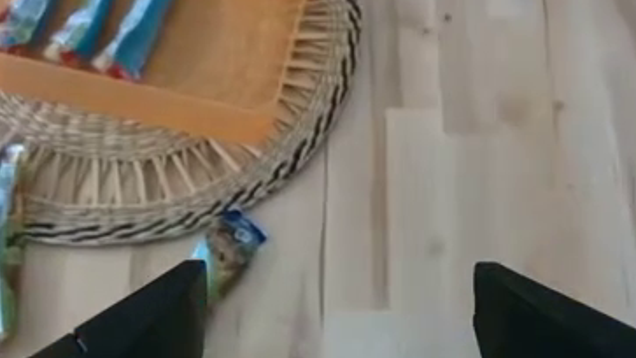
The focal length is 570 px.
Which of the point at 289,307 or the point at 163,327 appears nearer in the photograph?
the point at 163,327

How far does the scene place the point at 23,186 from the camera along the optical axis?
38.0 centimetres

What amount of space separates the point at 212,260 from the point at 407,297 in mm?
132

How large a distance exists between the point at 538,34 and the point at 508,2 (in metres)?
0.038

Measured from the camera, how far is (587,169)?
0.433 m

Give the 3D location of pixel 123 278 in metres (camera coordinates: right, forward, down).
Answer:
(-0.131, 0.374, 0.067)

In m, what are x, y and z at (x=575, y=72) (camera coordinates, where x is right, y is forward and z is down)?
(0.207, 0.467, -0.085)

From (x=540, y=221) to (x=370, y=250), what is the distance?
0.412ft

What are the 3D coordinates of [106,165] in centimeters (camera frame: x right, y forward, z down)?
(-15.3, 40.1, -0.9)

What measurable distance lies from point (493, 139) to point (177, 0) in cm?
27.4

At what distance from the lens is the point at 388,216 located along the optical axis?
1.333 ft

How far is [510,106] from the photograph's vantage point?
0.450 meters

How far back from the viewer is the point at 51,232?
0.376 m

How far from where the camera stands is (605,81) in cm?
46.5

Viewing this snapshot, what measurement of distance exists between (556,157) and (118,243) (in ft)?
1.066

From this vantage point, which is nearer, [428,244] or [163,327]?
[163,327]

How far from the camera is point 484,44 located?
0.471m

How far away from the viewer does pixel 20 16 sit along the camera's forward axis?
1.339 ft

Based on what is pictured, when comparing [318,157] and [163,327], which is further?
[318,157]

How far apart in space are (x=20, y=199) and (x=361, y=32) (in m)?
0.287

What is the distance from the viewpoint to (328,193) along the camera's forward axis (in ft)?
1.343
